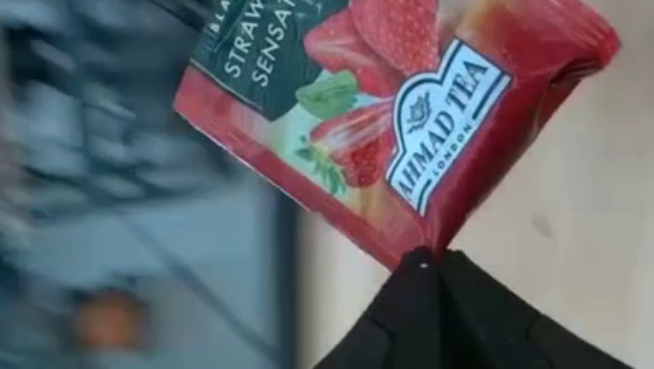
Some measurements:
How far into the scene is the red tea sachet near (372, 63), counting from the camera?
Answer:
The depth is 0.100 m.
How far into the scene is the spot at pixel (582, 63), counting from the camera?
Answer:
The depth is 0.079 m.
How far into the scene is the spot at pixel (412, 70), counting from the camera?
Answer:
The depth is 0.096 m.
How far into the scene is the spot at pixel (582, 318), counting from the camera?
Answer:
The depth is 0.191 m.
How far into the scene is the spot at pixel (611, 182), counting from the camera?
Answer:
The depth is 0.174 m.
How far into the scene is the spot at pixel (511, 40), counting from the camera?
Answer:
The depth is 0.084 m.
